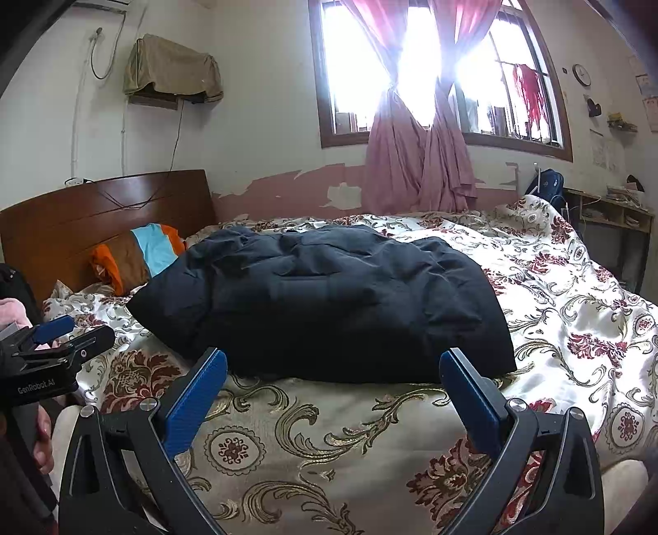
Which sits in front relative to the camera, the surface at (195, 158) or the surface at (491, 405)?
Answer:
The surface at (491, 405)
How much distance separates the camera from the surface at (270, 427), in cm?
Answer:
23.3 centimetres
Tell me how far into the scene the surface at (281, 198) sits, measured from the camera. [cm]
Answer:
161.4 centimetres
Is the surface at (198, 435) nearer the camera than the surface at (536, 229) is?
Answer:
Yes
